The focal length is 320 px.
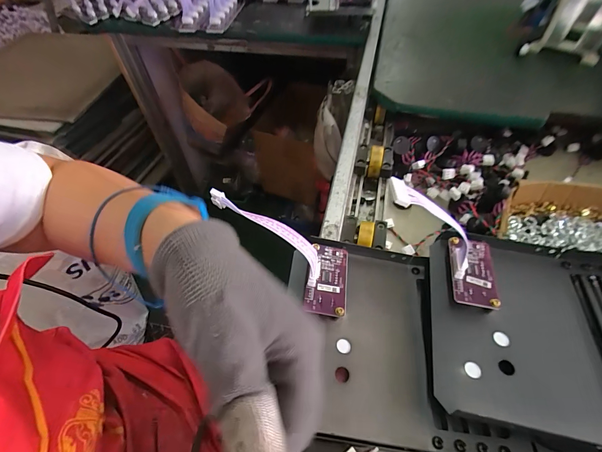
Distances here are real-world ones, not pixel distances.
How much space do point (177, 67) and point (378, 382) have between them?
1144 millimetres

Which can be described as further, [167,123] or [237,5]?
[167,123]

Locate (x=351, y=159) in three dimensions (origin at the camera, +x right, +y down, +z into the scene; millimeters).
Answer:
(66, -88, 422)

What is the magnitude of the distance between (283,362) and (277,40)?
75.3cm

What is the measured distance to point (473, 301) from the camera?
0.25 metres

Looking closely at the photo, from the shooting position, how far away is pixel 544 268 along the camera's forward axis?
280 millimetres

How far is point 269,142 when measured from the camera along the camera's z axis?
1102 millimetres

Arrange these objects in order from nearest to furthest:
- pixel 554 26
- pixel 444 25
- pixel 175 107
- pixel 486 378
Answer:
1. pixel 486 378
2. pixel 554 26
3. pixel 444 25
4. pixel 175 107

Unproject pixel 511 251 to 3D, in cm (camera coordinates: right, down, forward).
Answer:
(19.2, 2.4, 29.0)

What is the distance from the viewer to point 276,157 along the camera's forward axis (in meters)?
1.14

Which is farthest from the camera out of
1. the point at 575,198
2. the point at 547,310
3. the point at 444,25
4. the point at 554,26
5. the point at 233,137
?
the point at 233,137

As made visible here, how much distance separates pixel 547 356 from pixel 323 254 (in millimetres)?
181

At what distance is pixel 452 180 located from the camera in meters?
0.45

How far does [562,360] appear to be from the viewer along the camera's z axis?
0.23 m

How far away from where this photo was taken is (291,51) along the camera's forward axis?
74.8 centimetres

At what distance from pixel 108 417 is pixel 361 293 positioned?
0.782 feet

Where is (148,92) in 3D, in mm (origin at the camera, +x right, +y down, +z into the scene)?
(-462, -404, 961)

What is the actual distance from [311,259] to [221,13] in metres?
0.76

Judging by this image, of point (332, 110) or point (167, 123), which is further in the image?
point (167, 123)

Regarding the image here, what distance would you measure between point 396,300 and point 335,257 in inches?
2.54

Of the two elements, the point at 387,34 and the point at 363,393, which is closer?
the point at 363,393

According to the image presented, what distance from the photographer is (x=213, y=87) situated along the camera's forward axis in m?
1.09

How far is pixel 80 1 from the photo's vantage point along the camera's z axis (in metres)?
0.79
